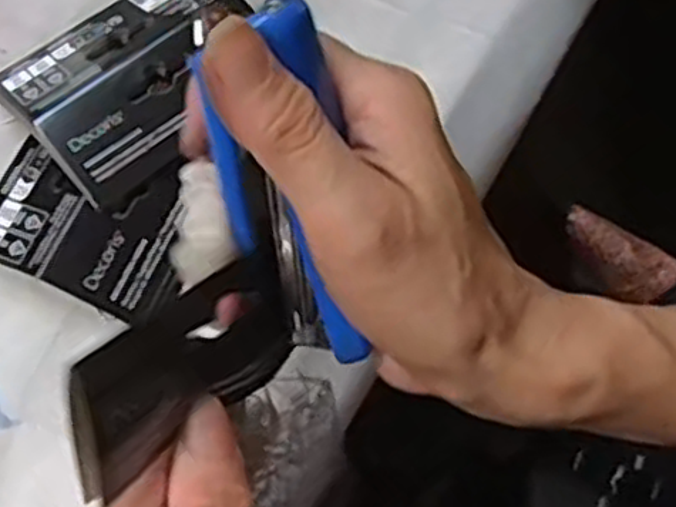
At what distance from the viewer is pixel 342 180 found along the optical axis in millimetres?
213

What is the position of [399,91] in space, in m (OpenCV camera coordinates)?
(0.015, -0.043, 0.236)

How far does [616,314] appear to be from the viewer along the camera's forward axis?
0.264m

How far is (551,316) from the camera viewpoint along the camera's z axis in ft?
0.843

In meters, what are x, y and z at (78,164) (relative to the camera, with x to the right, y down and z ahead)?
(-0.098, -0.034, 0.335)

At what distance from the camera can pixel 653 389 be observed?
0.860 ft

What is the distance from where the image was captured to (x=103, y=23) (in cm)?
36.7

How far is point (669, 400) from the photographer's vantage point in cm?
26.6

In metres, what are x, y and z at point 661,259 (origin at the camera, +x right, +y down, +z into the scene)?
(0.155, 0.001, 0.458)

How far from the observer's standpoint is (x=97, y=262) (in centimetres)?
33.5

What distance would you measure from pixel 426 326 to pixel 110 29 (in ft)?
0.686

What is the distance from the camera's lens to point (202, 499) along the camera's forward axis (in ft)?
0.751

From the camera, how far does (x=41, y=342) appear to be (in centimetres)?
34.1
